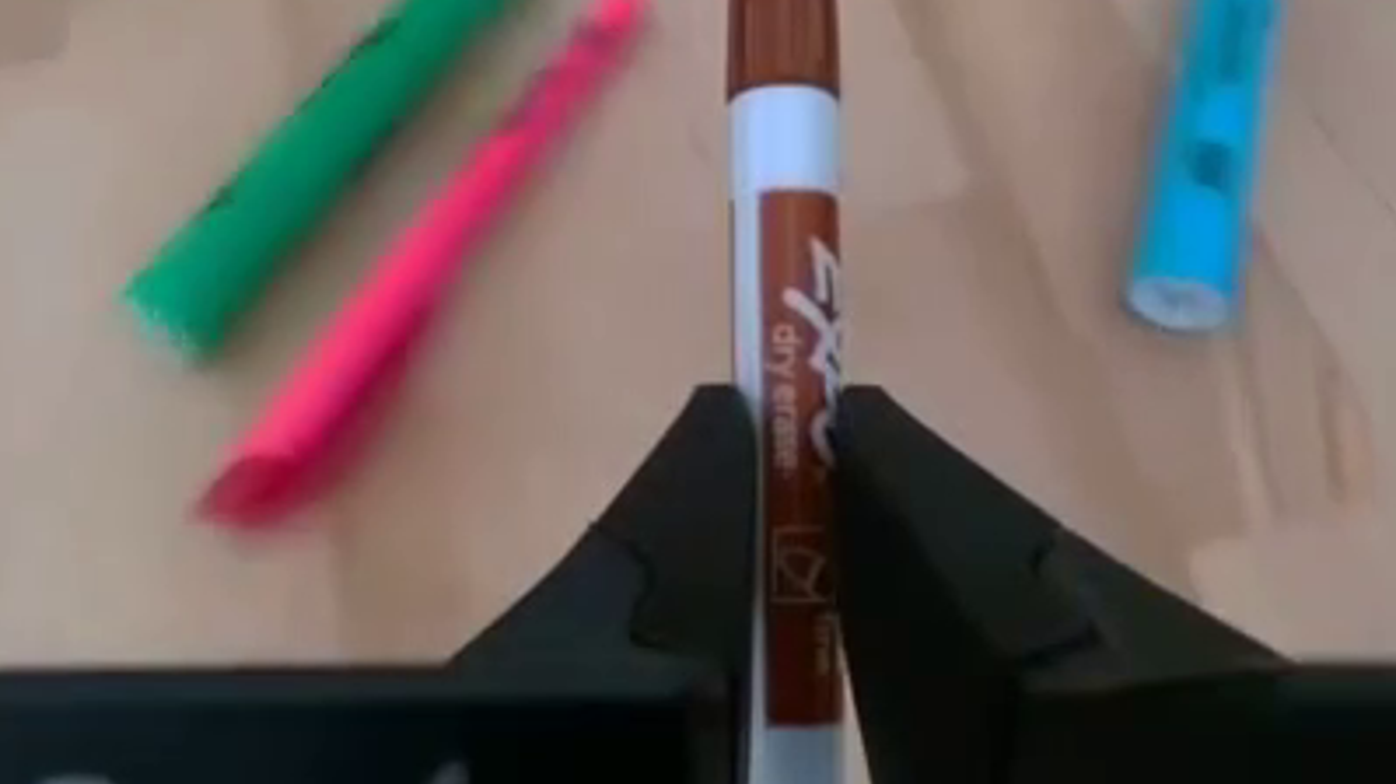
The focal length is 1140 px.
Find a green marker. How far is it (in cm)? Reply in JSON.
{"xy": [215, 264], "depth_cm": 20.2}
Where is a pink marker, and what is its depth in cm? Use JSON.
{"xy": [285, 463], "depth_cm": 18.9}
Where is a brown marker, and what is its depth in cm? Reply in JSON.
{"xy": [781, 54], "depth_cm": 10.8}
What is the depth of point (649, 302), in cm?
21.7
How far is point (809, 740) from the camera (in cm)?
9.4
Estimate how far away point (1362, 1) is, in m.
0.26
